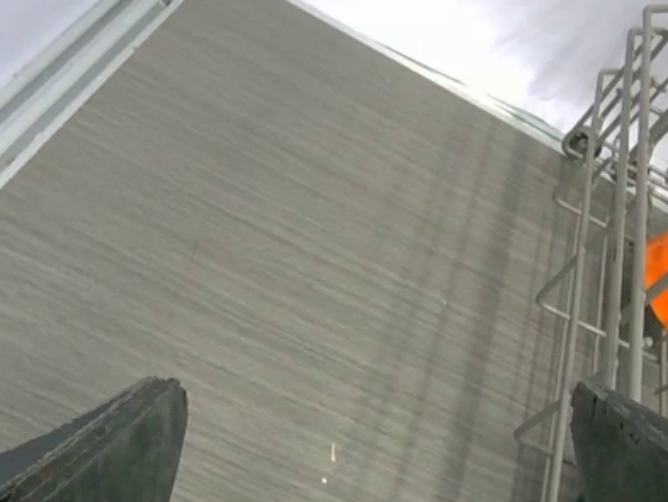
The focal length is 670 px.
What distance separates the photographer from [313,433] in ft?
1.25

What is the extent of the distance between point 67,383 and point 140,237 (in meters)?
0.10

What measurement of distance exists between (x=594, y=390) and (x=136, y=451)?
8.9 cm

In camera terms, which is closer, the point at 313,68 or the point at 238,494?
the point at 238,494

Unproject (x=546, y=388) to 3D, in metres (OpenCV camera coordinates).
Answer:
(0.149, 0.096, 0.450)

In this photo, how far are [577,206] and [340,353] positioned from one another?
0.28 metres

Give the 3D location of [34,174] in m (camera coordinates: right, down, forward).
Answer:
(-0.180, -0.045, 0.424)

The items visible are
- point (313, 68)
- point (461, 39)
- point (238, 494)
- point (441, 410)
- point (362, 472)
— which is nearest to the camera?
point (238, 494)

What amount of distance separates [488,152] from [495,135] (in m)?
0.03

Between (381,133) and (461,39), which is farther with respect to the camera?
(461,39)

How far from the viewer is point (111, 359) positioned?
1.215 ft

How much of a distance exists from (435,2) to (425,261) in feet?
0.82

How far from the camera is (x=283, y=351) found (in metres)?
0.41

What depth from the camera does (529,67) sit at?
603mm

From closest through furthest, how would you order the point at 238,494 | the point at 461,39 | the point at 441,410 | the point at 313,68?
1. the point at 238,494
2. the point at 441,410
3. the point at 313,68
4. the point at 461,39

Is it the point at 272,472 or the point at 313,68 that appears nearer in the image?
the point at 272,472

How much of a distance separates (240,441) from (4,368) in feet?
0.41

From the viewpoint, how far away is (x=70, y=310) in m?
0.38

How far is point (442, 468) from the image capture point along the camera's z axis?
1.286 ft

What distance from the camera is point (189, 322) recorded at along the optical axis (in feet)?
1.30

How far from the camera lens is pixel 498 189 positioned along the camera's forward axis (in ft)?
1.81

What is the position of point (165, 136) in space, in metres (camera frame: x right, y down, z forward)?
(-0.113, -0.076, 0.472)

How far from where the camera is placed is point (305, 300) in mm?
431
